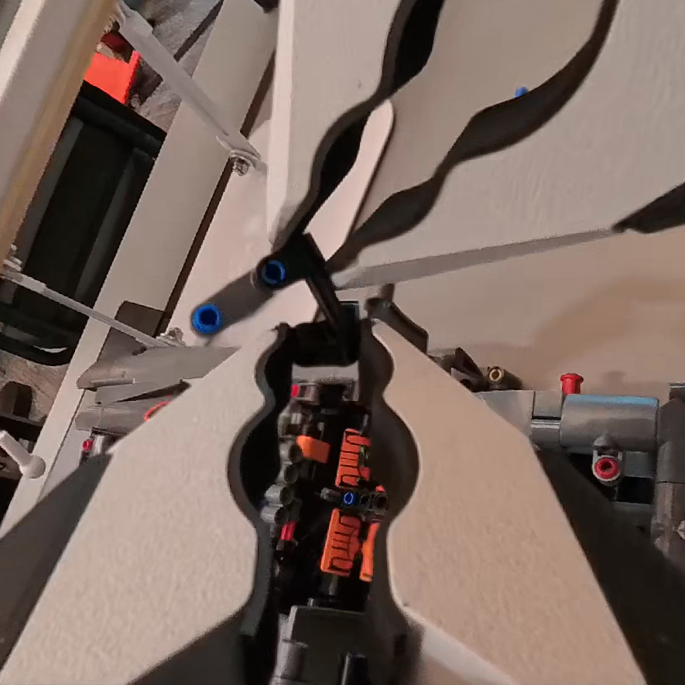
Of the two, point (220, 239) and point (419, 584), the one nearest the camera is point (419, 584).
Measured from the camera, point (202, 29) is 2.990 m away.
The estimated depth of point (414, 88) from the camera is 0.371 m.
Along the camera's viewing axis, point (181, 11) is 3.273 m out.
